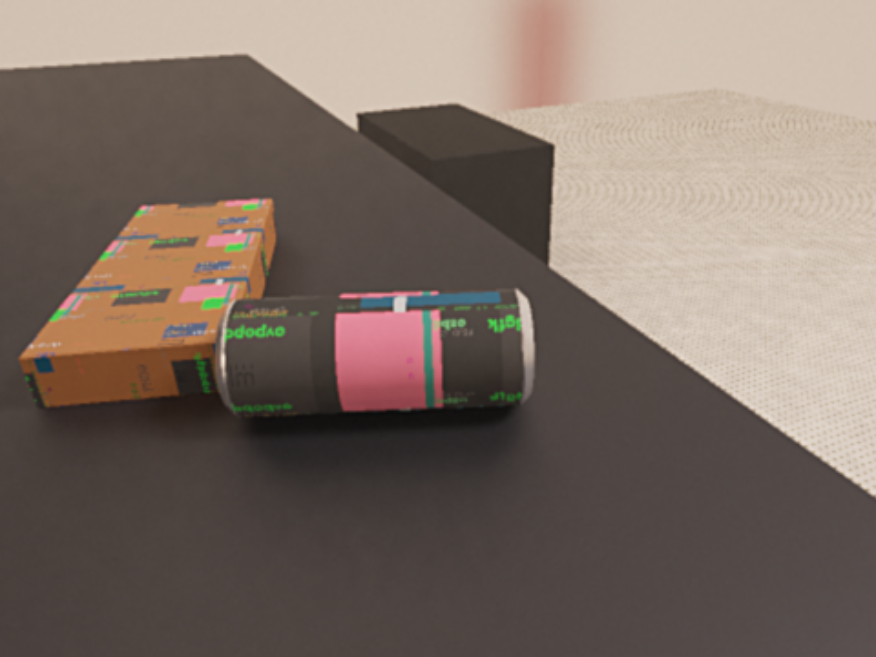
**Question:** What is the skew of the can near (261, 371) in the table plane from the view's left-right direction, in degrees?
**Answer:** 1°

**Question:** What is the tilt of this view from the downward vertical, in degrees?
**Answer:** 61°

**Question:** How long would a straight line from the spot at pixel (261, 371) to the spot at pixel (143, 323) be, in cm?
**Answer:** 9.2 centimeters

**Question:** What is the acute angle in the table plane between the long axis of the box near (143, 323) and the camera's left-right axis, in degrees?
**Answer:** 83°

